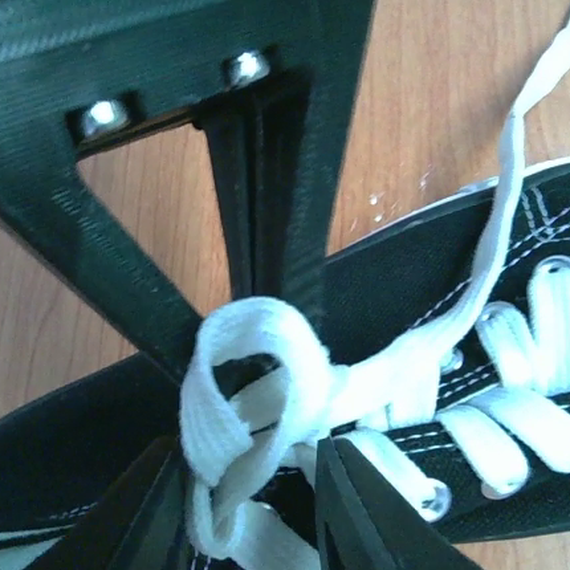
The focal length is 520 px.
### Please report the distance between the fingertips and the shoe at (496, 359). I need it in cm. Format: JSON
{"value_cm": 5.7}

